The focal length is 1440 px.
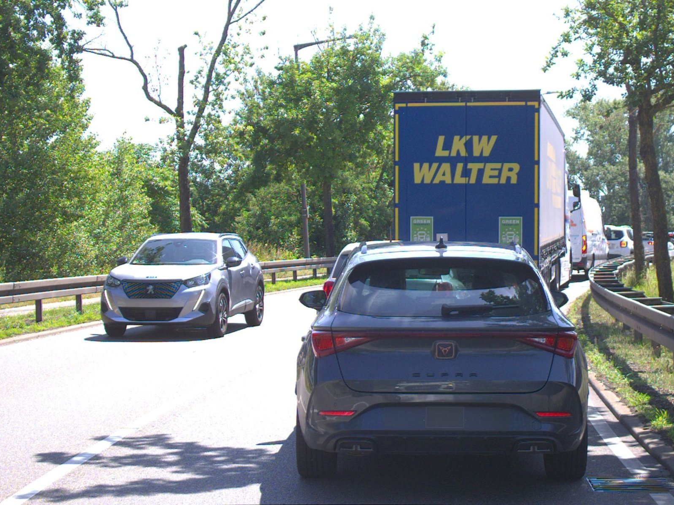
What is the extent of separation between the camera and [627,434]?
10823 mm

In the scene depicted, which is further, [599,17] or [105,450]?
[599,17]

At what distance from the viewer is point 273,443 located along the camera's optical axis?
1048 centimetres

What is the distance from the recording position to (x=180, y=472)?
920 centimetres

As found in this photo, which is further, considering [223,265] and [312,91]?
[312,91]

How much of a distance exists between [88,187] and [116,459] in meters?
27.6

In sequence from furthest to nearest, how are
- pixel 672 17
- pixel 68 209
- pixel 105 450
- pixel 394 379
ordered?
pixel 68 209, pixel 672 17, pixel 105 450, pixel 394 379

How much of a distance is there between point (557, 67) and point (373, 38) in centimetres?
2453

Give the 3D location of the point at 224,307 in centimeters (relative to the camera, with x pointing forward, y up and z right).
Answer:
(2136, -81, -167)

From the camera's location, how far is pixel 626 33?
21.7 meters

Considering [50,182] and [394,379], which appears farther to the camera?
[50,182]

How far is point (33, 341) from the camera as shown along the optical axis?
20.3 metres

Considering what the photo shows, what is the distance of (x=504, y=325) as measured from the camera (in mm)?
7770

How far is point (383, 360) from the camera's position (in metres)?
7.82

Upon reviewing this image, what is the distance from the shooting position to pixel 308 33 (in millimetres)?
46658

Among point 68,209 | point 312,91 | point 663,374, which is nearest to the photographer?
point 663,374

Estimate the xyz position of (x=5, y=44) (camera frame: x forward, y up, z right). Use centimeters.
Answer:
(2339, 335, -538)

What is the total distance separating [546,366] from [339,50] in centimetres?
3935

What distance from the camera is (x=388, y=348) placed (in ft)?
25.5

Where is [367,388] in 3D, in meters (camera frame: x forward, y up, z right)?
(7.80, -0.73, 0.17)

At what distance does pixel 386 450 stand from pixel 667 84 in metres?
14.5

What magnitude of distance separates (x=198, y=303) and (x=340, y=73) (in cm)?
2674

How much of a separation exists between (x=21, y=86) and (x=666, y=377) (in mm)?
13546
